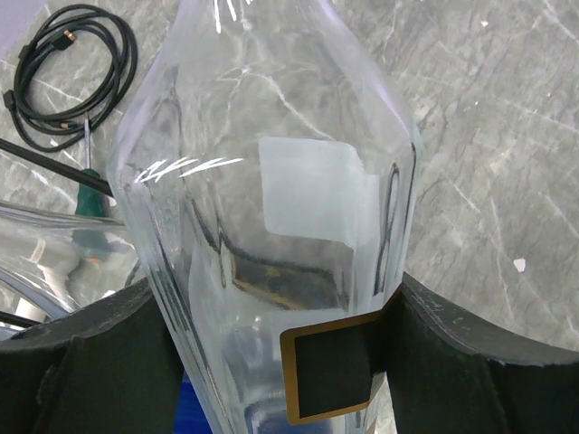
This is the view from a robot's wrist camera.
Would the spot at pixel (7, 193) be more than 30 centimeters from the camera in this shot?
Options: Yes | No
Yes
Would the spot at pixel (35, 79) be more than 24 centimeters from the camera in this shot?
Options: Yes | No
Yes
Would the spot at pixel (164, 370) be more than 19 centimeters from the camera in this shot?
Options: Yes | No
No
Would the spot at pixel (279, 325) be more than 4 centimeters from the camera in this shot?
Options: Yes | No
Yes
Would the spot at pixel (37, 297) be more than 40 centimeters from the camera in this shot?
Options: No | Yes
No
